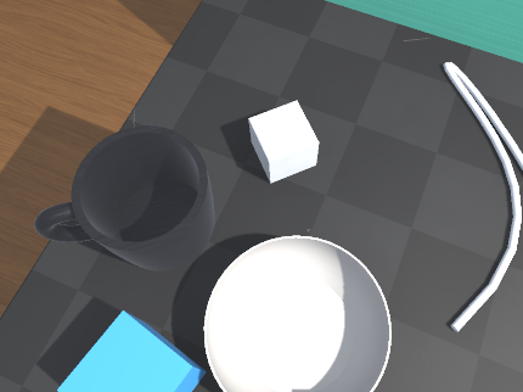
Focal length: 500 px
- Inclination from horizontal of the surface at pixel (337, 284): 42°
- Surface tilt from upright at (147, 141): 2°
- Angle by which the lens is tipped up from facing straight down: 22°
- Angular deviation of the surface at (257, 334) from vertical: 90°
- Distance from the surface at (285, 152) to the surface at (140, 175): 9.2 cm
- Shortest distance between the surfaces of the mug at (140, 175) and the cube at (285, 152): 3.7 cm
